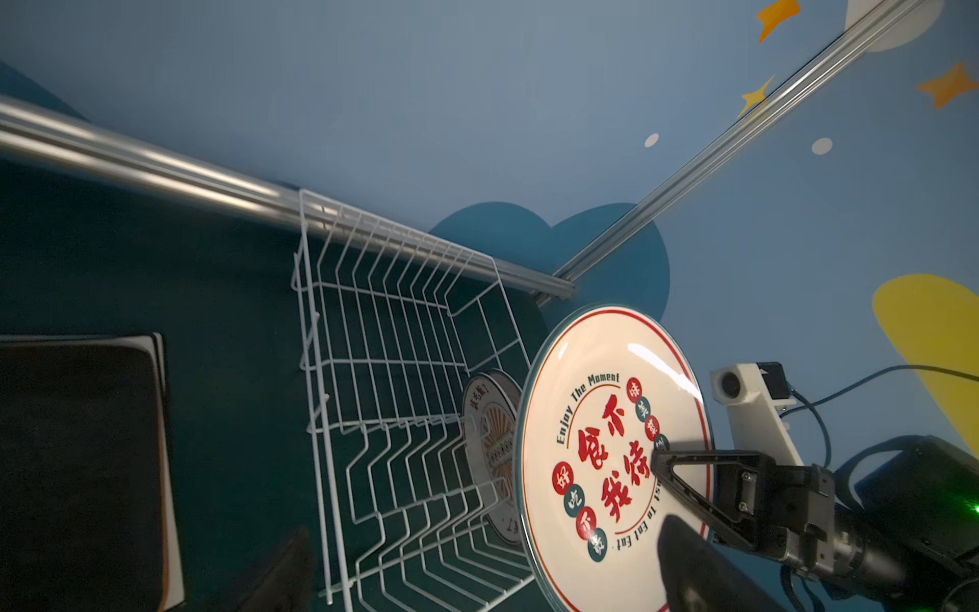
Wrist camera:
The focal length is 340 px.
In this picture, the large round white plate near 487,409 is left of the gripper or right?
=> Right.
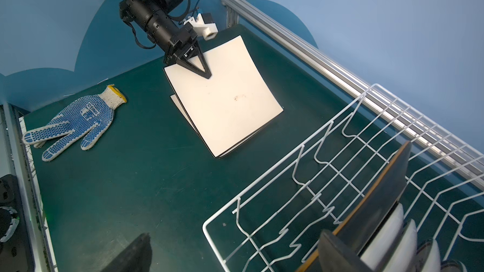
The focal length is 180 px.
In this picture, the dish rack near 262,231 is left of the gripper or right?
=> Right.
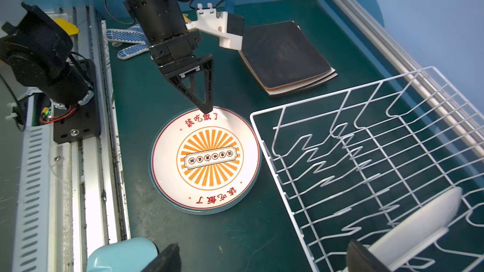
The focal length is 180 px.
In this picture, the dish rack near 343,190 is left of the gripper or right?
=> Right.
